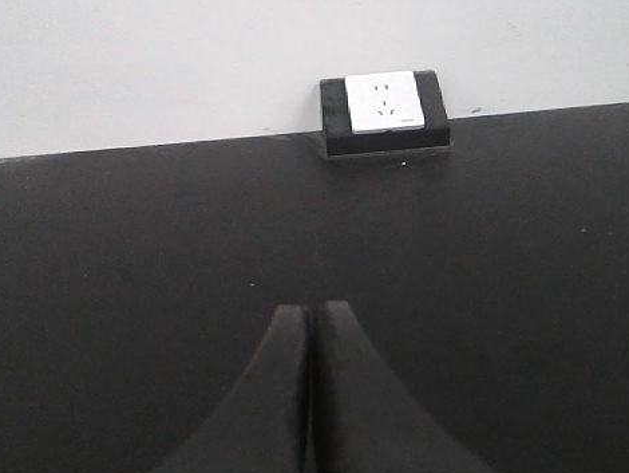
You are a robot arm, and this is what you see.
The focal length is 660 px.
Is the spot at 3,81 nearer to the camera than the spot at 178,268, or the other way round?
the spot at 178,268
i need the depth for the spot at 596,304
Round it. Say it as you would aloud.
nineteen inches
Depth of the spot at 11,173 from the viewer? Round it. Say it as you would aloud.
thirty-one inches
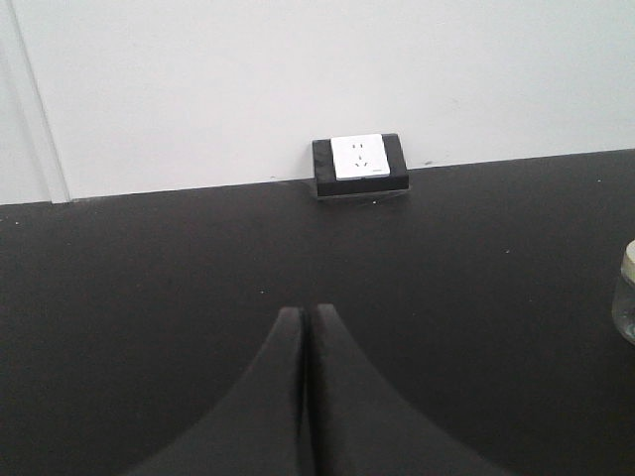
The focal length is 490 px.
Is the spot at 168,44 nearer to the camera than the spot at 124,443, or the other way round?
the spot at 124,443
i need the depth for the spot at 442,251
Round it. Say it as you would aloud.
twenty-three inches
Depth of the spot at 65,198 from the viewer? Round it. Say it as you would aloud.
thirty-three inches
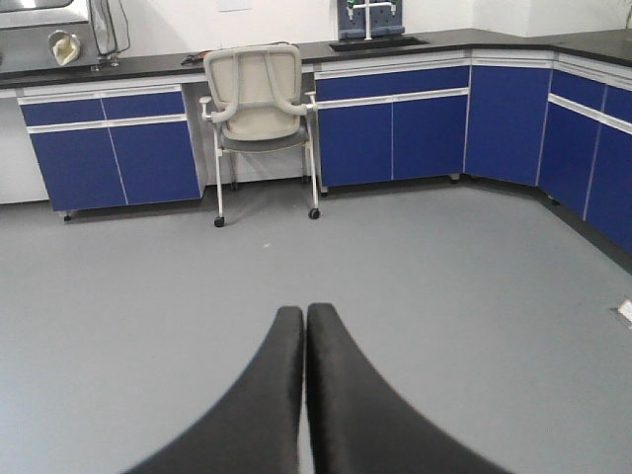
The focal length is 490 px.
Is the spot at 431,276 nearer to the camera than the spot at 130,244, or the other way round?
the spot at 431,276
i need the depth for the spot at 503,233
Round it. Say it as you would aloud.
eighty-six inches
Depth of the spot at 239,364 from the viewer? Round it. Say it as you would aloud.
sixty-one inches
